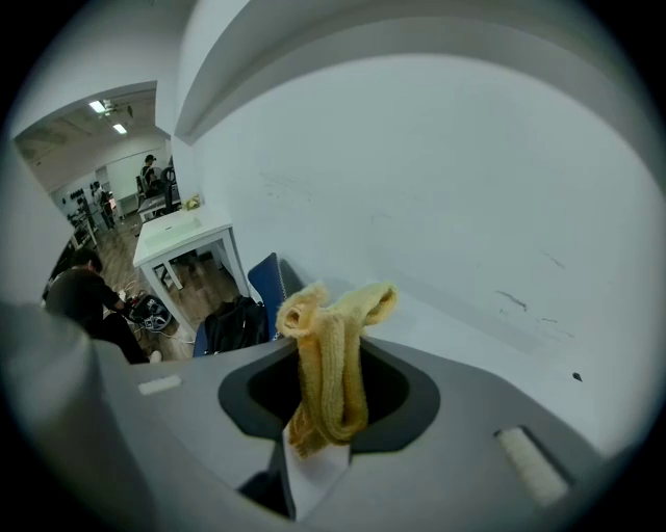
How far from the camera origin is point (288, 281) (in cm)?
64.2

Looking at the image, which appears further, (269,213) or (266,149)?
(269,213)

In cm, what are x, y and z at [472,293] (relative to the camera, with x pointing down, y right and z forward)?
(5.9, 26.0, 23.0)

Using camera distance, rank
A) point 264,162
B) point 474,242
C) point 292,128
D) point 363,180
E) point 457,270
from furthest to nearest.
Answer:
point 264,162
point 292,128
point 363,180
point 457,270
point 474,242

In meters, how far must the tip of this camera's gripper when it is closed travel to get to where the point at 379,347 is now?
0.041

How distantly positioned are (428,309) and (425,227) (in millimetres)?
178

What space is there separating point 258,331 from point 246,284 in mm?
728

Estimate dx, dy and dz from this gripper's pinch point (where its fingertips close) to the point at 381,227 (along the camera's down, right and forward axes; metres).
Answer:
(-0.123, 0.106, 0.197)

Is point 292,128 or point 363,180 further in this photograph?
point 292,128

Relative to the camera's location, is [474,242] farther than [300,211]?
No

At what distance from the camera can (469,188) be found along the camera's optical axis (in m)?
0.180

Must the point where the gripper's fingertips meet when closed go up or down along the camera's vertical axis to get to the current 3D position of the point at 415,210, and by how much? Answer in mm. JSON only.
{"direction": "up", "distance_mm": 143}

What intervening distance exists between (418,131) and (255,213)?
62.8cm

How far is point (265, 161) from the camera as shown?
43.9cm

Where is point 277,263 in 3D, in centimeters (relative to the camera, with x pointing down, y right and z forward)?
(0.6, -17.9, 49.4)

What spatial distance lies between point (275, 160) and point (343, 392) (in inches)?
21.35

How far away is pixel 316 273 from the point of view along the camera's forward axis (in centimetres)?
49.9

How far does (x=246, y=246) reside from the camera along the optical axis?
0.830m

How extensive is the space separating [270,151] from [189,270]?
6.559ft

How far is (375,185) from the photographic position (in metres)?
0.277

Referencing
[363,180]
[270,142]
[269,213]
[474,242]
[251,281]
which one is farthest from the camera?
[251,281]

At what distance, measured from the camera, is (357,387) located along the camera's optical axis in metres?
0.083

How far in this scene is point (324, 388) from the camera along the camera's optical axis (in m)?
0.081

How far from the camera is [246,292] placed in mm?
1200

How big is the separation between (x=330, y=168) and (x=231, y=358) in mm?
365

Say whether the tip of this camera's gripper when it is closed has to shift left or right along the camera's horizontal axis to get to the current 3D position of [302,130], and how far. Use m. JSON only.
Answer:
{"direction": "left", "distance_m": 0.066}

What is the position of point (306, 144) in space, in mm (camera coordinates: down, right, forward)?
(-284, -62, 326)
